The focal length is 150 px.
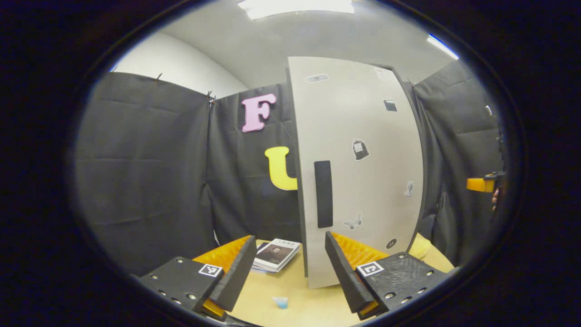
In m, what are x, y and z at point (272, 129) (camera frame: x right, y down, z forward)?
(-0.119, -0.300, 1.016)

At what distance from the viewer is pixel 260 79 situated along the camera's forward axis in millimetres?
2594

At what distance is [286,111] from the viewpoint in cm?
101.5

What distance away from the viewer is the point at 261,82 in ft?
8.858

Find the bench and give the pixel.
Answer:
[290,286]

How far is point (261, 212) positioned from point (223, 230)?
0.394 metres

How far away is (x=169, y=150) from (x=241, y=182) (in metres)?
0.615

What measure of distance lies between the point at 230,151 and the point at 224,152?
4.9 cm

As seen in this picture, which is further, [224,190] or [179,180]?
[224,190]

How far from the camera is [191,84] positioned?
125.3 cm

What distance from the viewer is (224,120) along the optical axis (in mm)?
1112

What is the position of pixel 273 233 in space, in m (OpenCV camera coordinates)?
(-0.111, 0.548, 0.930)

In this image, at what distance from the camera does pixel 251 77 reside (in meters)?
2.467

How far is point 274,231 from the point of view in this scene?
0.927 metres

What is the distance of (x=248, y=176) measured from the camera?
3.278 ft

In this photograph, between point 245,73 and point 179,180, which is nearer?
point 179,180

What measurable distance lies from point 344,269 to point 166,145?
114.4 centimetres

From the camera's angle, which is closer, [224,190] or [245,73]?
[224,190]
